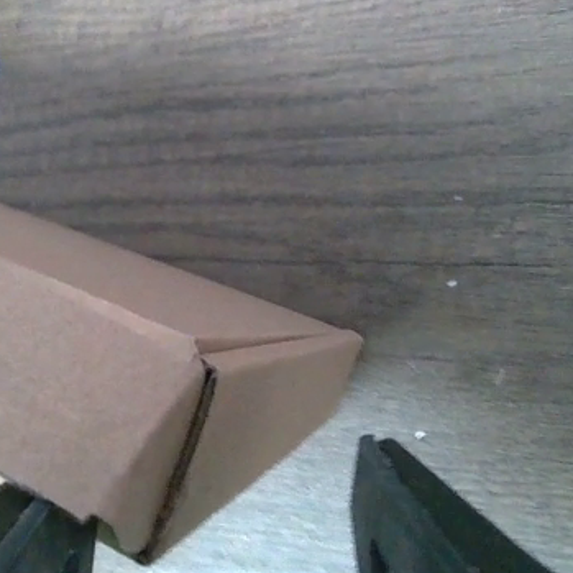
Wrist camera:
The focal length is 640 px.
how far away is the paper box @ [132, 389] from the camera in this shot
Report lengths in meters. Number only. 0.082
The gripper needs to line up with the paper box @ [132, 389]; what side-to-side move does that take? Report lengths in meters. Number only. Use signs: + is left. 0.012
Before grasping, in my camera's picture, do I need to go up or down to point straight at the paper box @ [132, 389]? up
